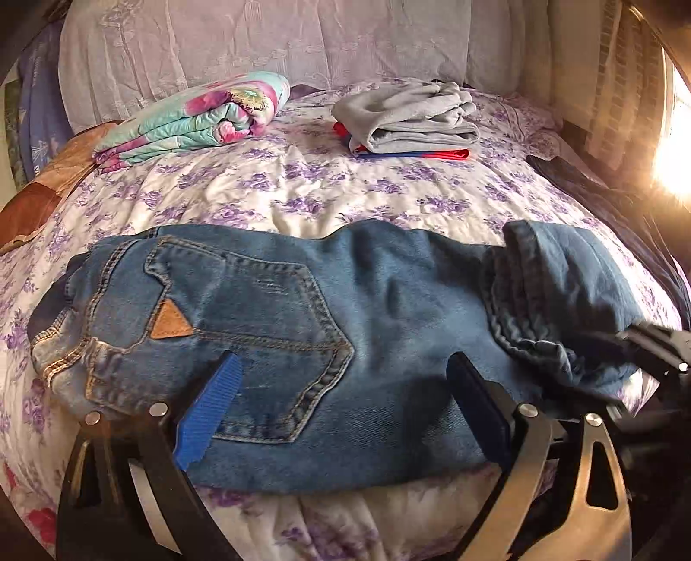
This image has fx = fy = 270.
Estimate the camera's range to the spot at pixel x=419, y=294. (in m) The camera is 0.158 meters from the spot at pixel x=419, y=294.
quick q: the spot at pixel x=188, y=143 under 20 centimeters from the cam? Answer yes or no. no
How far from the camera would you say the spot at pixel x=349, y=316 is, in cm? It's 14.1 centimeters away.
